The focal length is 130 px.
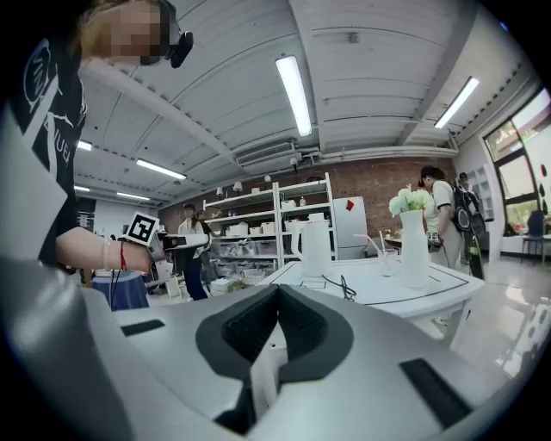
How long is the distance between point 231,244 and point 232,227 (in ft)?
1.191

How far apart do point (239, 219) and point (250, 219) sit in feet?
0.826

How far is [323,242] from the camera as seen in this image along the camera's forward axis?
543mm

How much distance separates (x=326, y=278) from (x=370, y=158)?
3062 millimetres

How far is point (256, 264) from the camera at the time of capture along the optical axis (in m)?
2.346

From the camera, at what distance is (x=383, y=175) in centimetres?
223.8

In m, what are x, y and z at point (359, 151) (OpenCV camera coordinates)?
(1.578, -1.368, 2.124)

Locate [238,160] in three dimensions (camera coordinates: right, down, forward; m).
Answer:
(-0.856, -1.276, 2.534)

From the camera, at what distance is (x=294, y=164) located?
243.0 cm

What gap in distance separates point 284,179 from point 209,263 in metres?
2.521

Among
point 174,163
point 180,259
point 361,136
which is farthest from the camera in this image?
point 174,163

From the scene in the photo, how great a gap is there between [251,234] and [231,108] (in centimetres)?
219.2

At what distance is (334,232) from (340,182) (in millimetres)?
1265

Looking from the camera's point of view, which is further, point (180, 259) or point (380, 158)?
point (380, 158)

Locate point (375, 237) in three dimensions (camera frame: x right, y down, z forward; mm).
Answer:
(1941, 324, 2240)

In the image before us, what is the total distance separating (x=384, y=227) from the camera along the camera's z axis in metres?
2.192

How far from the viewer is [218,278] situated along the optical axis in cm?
252.8

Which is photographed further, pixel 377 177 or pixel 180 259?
pixel 377 177

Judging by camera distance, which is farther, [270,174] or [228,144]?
[270,174]

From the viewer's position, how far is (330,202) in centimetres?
201.0

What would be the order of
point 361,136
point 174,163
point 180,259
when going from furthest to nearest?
point 174,163 → point 361,136 → point 180,259

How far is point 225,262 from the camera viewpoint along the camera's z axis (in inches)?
100.85

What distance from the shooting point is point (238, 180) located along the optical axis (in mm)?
3389
